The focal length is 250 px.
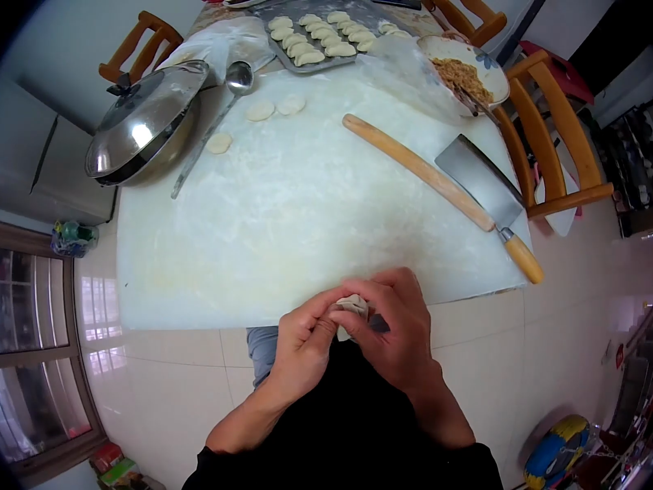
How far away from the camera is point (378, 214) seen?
0.35 meters

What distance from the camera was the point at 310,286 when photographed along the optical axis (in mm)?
344

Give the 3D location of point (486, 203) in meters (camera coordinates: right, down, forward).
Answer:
(0.253, -0.069, 0.338)

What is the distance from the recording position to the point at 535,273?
0.29 meters

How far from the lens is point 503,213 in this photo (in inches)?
13.03

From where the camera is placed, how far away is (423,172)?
340 mm

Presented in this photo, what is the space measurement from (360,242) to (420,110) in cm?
26.8

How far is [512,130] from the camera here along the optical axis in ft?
1.67

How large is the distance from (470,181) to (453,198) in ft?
0.18

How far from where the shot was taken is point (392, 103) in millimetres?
386

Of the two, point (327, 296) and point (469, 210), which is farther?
point (469, 210)

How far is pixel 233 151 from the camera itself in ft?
1.26

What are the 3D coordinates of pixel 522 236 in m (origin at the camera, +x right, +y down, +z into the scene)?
(0.326, -0.020, 0.325)

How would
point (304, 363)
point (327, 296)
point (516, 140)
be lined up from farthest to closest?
point (516, 140)
point (327, 296)
point (304, 363)

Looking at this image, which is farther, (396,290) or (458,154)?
(458,154)

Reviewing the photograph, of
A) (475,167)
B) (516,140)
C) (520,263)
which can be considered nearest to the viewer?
(520,263)

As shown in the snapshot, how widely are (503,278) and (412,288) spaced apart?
0.684 ft

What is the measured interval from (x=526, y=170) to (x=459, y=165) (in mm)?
354

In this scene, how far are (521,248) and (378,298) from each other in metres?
0.27

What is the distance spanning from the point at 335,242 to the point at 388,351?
0.17 metres

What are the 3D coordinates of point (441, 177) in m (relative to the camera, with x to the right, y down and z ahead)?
(0.169, -0.102, 0.334)

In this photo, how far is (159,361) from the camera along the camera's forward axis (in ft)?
3.70

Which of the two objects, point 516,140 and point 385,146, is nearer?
point 385,146
